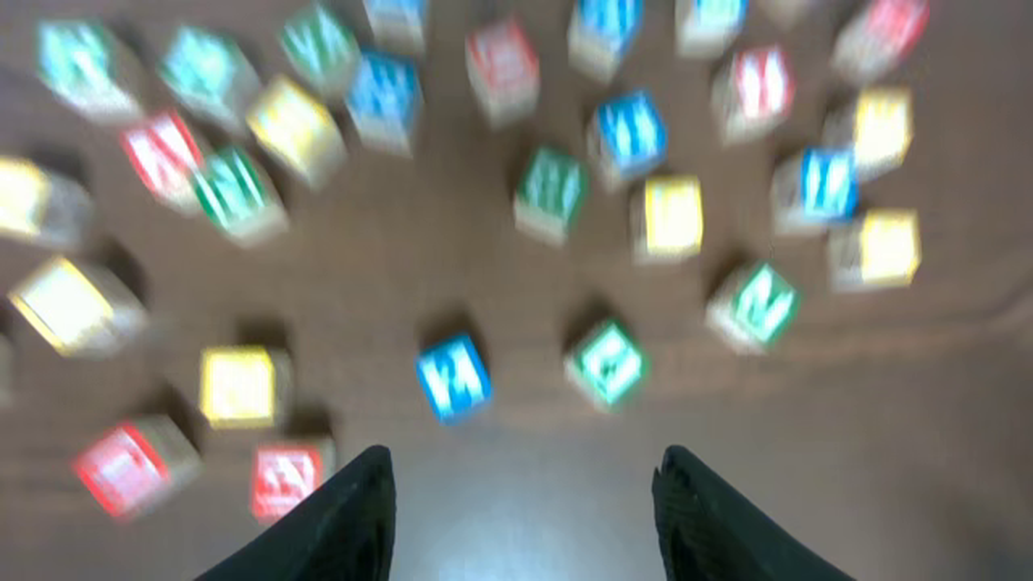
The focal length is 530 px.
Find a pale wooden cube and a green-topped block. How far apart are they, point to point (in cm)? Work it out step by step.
Pale wooden cube: pixel (44, 202), depth ≈ 24.7 cm
Green-topped block: pixel (551, 196), depth ≈ 26.4 cm
Difference across the image ≈ 24.2 cm
Depth difference = 26.4 − 24.7 = 1.7 cm
Distance = √(difference across the image² + depth difference²) = √(24.2² + 1.7²) = 24.3 cm
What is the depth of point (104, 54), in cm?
25.6
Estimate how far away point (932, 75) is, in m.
0.32
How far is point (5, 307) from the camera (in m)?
0.27
